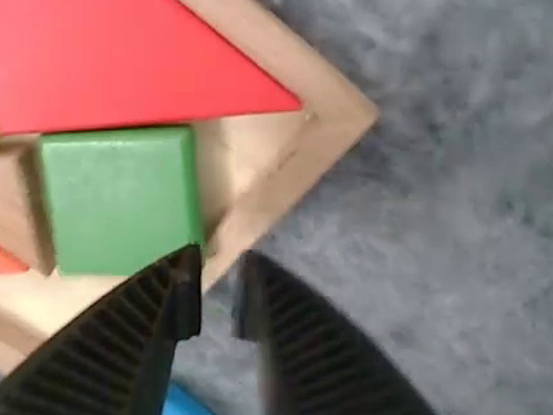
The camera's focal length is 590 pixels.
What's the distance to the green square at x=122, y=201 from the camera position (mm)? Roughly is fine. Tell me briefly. I'd estimate 139 mm.
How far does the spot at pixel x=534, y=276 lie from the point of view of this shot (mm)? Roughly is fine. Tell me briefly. Its depth is about 170 mm.
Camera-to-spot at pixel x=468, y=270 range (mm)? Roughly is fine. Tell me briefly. Approximately 168 mm.
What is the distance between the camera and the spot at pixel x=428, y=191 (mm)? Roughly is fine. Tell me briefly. Approximately 156 mm.
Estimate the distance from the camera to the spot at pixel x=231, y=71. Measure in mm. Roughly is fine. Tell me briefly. 128 mm from the camera.
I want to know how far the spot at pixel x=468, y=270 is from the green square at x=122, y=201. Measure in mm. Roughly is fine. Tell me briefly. 96 mm
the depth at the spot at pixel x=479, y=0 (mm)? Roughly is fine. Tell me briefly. Depth: 133 mm.
